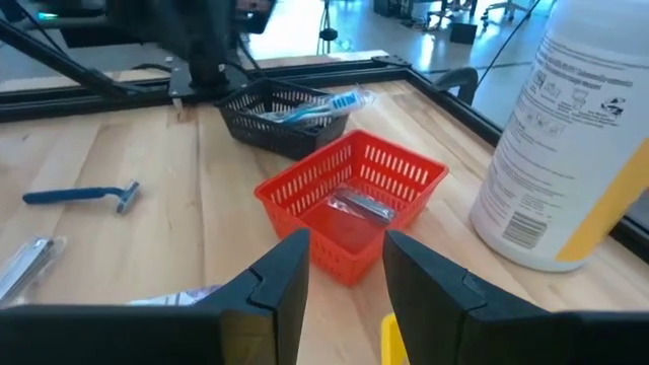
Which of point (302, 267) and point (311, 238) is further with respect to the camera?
point (311, 238)

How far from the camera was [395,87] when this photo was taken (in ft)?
1.992

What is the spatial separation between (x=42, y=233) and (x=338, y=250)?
28.8 centimetres

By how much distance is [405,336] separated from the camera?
0.087 metres

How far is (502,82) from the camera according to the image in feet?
9.498

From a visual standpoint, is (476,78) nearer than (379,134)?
No

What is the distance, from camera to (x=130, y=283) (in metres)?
0.270

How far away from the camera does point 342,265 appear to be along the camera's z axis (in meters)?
0.245

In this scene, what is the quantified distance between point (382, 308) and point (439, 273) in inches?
7.91

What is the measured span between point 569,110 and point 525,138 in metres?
0.038

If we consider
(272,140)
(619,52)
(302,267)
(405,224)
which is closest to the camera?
(302,267)

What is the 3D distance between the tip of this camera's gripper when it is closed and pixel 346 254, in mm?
124

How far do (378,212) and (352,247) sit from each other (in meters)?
0.047

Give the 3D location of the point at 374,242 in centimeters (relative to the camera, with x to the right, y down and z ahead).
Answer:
(3.9, 4.3, 24.0)

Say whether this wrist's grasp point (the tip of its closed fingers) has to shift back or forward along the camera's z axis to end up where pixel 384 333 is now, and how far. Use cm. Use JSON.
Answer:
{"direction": "forward", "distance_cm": 7.5}

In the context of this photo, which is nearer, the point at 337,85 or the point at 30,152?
the point at 30,152

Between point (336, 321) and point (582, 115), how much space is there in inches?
8.66

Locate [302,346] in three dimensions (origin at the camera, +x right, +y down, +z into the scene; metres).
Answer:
(-0.014, 0.116, 0.233)

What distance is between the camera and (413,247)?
3.50 inches

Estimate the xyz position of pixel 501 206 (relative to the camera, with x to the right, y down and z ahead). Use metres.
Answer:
(0.155, 0.019, 0.283)

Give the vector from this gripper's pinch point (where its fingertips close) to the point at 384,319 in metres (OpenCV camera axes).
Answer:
(0.026, 0.061, 0.081)

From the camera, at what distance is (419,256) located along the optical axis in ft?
0.273

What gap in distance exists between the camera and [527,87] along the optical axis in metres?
0.247

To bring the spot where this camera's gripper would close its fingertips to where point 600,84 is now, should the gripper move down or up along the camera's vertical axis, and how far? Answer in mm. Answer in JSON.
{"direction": "up", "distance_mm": 79}

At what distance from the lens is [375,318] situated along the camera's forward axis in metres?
0.251

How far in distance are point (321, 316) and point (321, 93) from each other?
30.2 cm

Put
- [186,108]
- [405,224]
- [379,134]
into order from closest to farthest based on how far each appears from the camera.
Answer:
[405,224]
[379,134]
[186,108]
